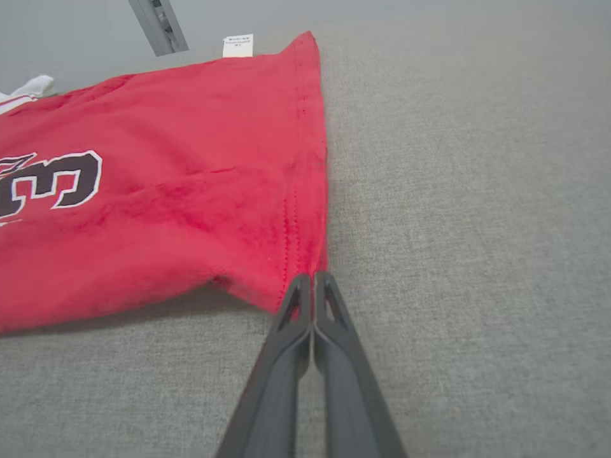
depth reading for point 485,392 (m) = 0.091
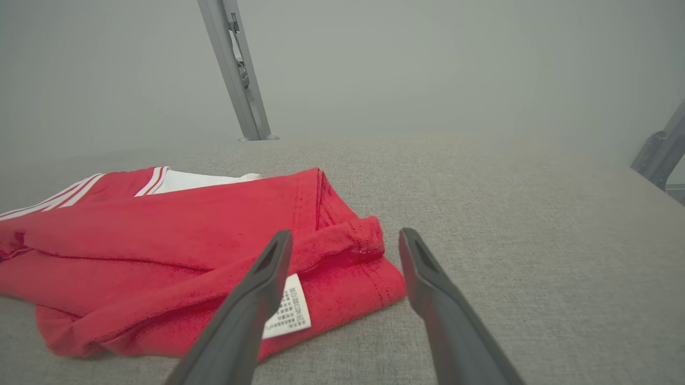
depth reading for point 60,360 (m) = 0.140
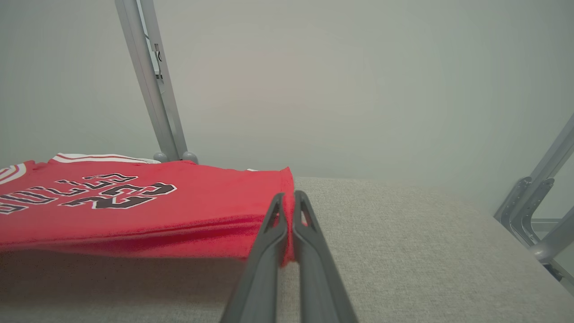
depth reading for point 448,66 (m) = 0.433
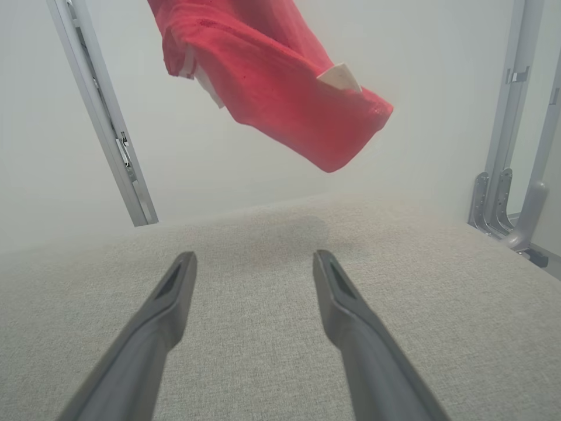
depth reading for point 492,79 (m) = 0.759
